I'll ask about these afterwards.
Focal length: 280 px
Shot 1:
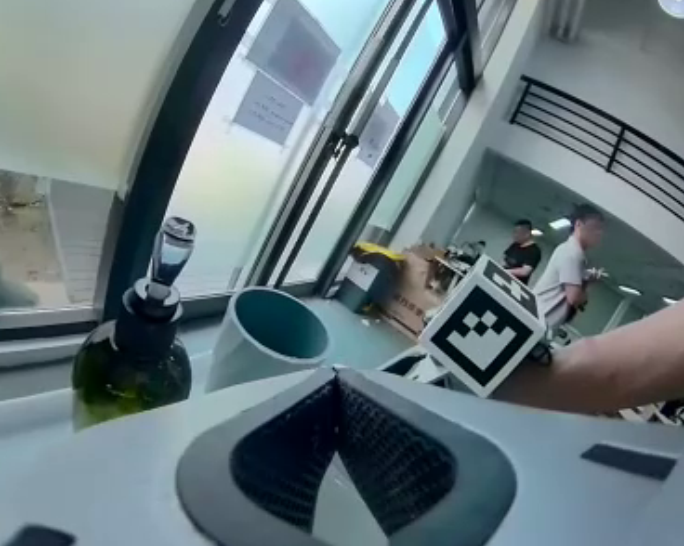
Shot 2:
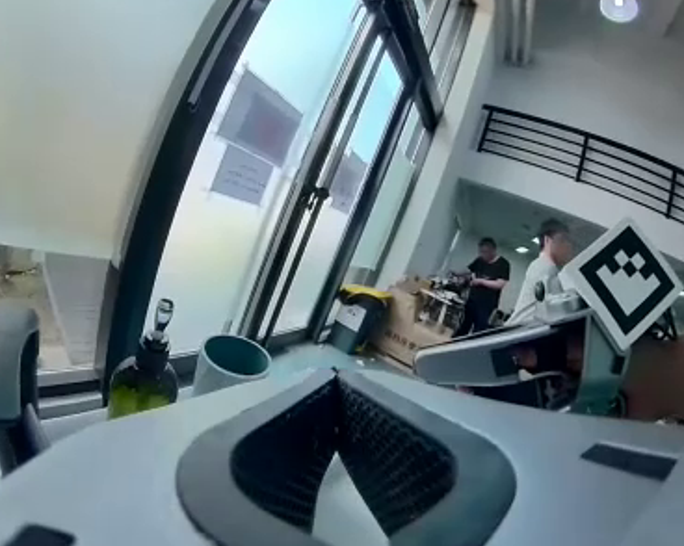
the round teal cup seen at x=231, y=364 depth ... 0.33 m
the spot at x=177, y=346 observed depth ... 1.29 m
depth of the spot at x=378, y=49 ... 1.46 m
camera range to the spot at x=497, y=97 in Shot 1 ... 2.44 m
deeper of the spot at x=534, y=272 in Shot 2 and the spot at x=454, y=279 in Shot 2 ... the spot at x=454, y=279 in Shot 2
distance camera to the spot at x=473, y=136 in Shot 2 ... 3.66 m
